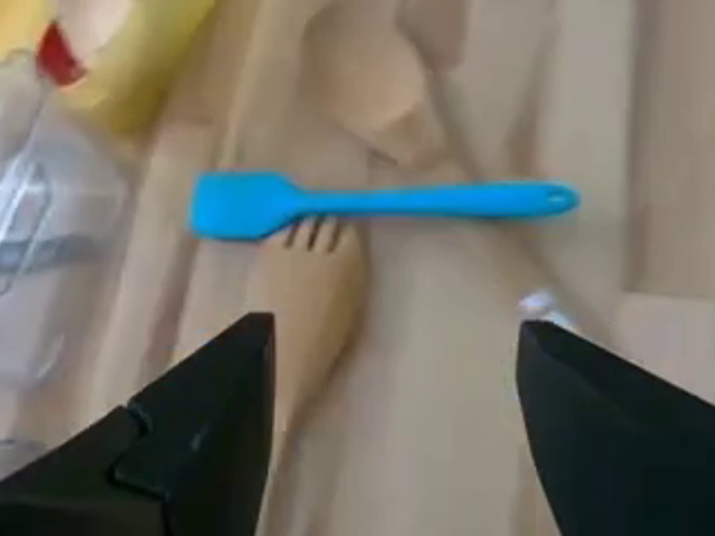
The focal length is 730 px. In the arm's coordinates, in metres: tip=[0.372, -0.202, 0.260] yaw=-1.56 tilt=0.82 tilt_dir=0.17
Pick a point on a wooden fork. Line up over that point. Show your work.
Wooden fork: at (318, 302)
Where the gripper would land: (442, 510)
Error right in the image ≈ -0.056 m
Error up in the image ≈ 0.103 m
Image right, in the arm's axes = (cos(yaw), sin(yaw)) = (cos(-1.56), sin(-1.56)) = (0.011, -1.000)
Image up, in the arm's axes = (-sin(yaw), cos(yaw)) = (1.000, 0.011)
Move = error right × image right + error up × image up = -0.056 × (0.011, -1.000) + 0.103 × (1.000, 0.011) = (0.102, 0.057) m
New position = tip + move = (0.372, -0.202) + (0.102, 0.057) = (0.474, -0.145) m
Length of the move = √(0.102² + 0.057²) = 0.117 m
Lined up before moving (within 0.02 m)? 0.117 ≥ 0.02, so no
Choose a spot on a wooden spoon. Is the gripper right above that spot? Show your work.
Wooden spoon: at (367, 81)
Where the gripper would land: (442, 510)
Error right in the image ≈ -0.026 m
Error up in the image ≈ 0.229 m
Image right, in the arm's axes = (cos(yaw), sin(yaw)) = (cos(-1.56), sin(-1.56)) = (0.011, -1.000)
Image up, in the arm's axes = (-sin(yaw), cos(yaw)) = (1.000, 0.011)
Move = error right × image right + error up × image up = -0.026 × (0.011, -1.000) + 0.229 × (1.000, 0.011) = (0.229, 0.029) m
New position = tip + move = (0.372, -0.202) + (0.229, 0.029) = (0.601, -0.173) m
Length of the move = √(0.229² + 0.029²) = 0.231 m
Lined up (within 0.02 m)? 0.231 ≥ 0.02, so no
